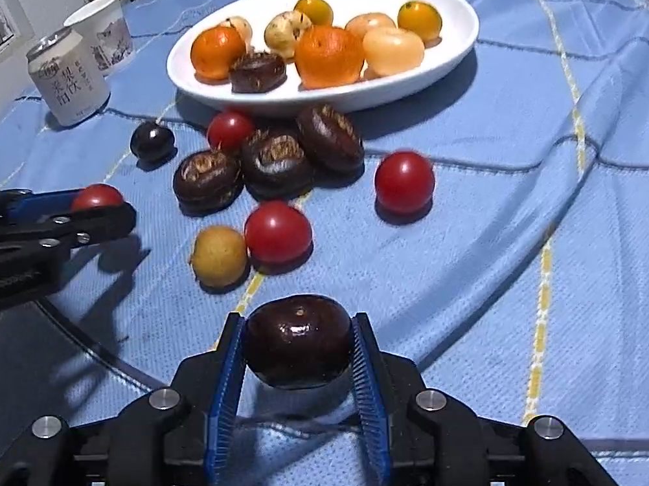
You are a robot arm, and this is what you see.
Operator: In this image, is the tomato located at 276,231 narrower than 1.7 cm? Reply YES or NO.
Robot: NO.
Operator: Compare the depth of the tomato located at 276,231 and the dark cherry located at 298,339. Which is farther?
Robot: tomato
